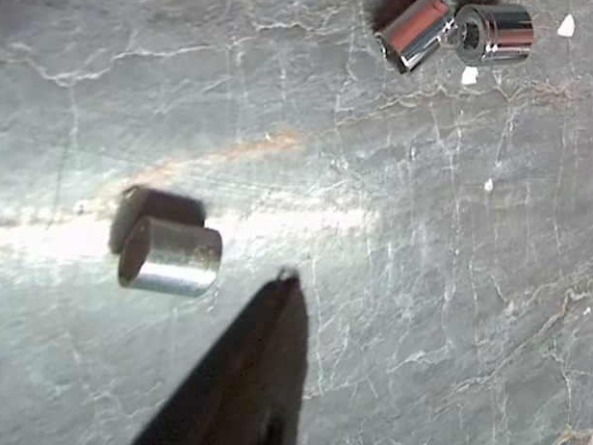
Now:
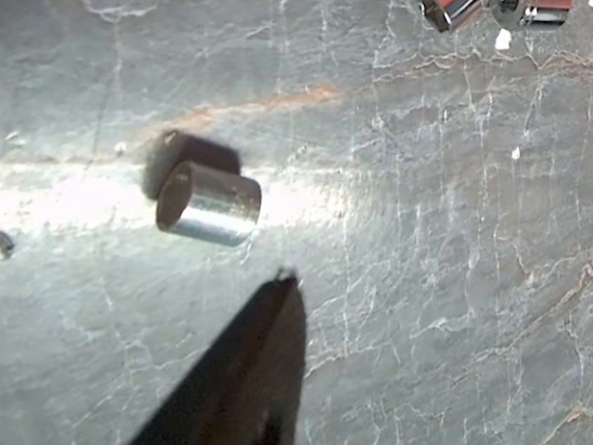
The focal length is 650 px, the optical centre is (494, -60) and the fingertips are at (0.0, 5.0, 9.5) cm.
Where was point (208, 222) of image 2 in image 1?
[168, 275]
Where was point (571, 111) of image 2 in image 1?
[544, 139]
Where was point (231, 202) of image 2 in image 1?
[190, 255]
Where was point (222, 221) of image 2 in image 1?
[183, 273]
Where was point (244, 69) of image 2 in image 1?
[203, 122]
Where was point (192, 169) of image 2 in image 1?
[150, 224]
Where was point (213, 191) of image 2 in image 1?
[172, 245]
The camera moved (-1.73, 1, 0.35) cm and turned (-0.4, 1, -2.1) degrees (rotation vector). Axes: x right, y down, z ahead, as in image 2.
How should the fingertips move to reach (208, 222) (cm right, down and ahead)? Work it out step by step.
Same point in image 1: (168, 275)
Lens distortion: small
Corrected for the turn = (168, 275) rotated by (0.4, -1, 2.1) degrees = (143, 260)
Shift in x = 143 − 208 = -65 px
Pixels from centre = 143 − 494 = -351 px
Depth = (focal length × move right − pixels from centre × move ahead) ÷ shift = (650 × (-1.73) − (-351) × 0.35) ÷ (-65) = (-1124.5 − (-122.85)) ÷ (-65) = -1001.65 ÷ (-65) = 15.4 cm
Right of the camera ≈ -6.7 cm
Down from the camera ≈ 6.2 cm
Offset = (right, down, depth) − fingertips = (-6.7, 6.2, 15.4) − (0.0, 5.0, 9.5) = (-6.7, 1.2, 5.9) cm
Would closing now pinch that exact spot? no
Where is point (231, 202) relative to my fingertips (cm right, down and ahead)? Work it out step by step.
Same point in image 1: (190, 255)
Lens distortion: small
Corrected for the turn = (190, 255) rotated by (0.4, -1, 2.1) degrees = (166, 240)
Shift in x = 166 − 231 = -65 px
Pixels from centre = 166 − 494 = -328 px
Depth = (focal length × move right − pixels from centre × move ahead) ÷ shift = (650 × (-1.73) − (-328) × 0.35) ÷ (-65) = (-1124.5 − (-114.8)) ÷ (-65) = -1009.7 ÷ (-65) = 15.5 cm
Right of the camera ≈ -6.2 cm
Down from the camera ≈ 5.8 cm
Offset = (right, down, depth) − fingertips = (-6.2, 5.8, 15.5) − (0.0, 5.0, 9.5) = (-6.2, 0.8, 6.0) cm
Would closing now pinch that exact spot? no
